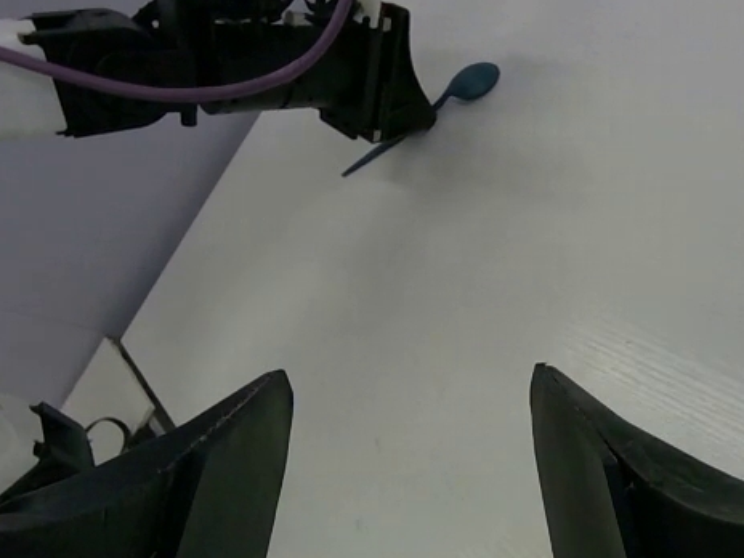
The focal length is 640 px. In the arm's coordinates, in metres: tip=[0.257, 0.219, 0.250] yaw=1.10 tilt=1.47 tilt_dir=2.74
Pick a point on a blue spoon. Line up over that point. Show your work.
Blue spoon: at (478, 77)
Spot straight below the gripper: (695, 542)
Gap right in the image: about -0.086 m
Gap up in the image: about 0.379 m
Image right, in the arm's axes = (cos(yaw), sin(yaw)) = (cos(1.10), sin(1.10)) = (0.454, 0.891)
Image up, in the arm's axes = (-sin(yaw), cos(yaw)) = (-0.891, 0.454)
Move = gap right * image right + gap up * image up = -0.086 * (0.454, 0.891) + 0.379 * (-0.891, 0.454) = (-0.377, 0.095) m
New position = tip + move = (0.257, 0.219) + (-0.377, 0.095) = (-0.120, 0.314) m
Length of the move = sqrt((-0.377)^2 + 0.095^2) = 0.389 m
Lined up before the move (within 0.02 m)? 0.389 >= 0.02, so no
